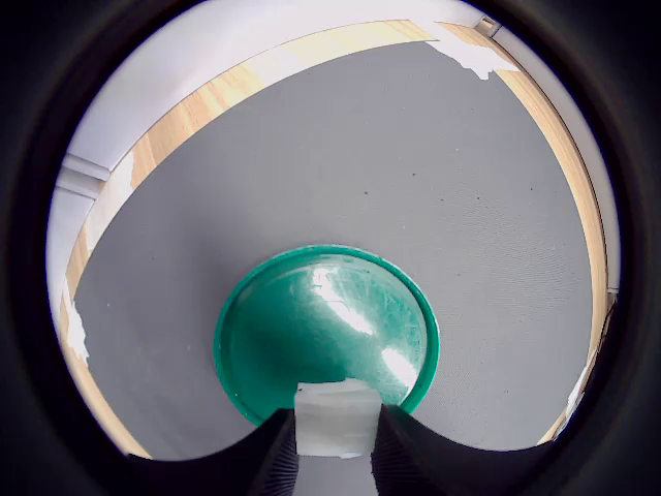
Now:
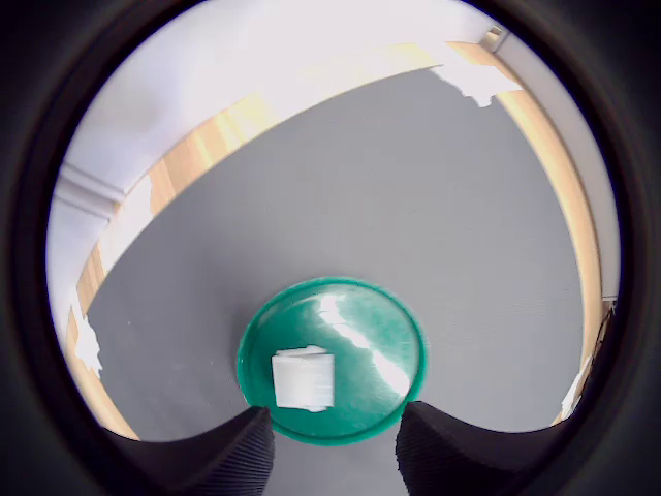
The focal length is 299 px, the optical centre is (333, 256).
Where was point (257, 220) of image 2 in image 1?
[240, 185]
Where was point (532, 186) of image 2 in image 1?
[537, 159]
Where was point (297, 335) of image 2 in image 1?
[284, 314]
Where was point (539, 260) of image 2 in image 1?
[550, 237]
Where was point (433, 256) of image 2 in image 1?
[440, 224]
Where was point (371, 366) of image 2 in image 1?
[372, 354]
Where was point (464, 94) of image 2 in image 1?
[462, 66]
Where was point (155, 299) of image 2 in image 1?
[132, 279]
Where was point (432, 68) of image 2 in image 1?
[427, 42]
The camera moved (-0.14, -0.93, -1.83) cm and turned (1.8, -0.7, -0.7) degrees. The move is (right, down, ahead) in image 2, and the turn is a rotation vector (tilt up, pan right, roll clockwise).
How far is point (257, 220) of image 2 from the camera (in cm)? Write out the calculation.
In image 1: (240, 185)
Lens distortion: too large to triangulate
Depth: about 12.8 cm
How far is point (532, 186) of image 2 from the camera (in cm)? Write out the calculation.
In image 1: (537, 159)
Lens distortion: too large to triangulate
Depth: about 13.9 cm
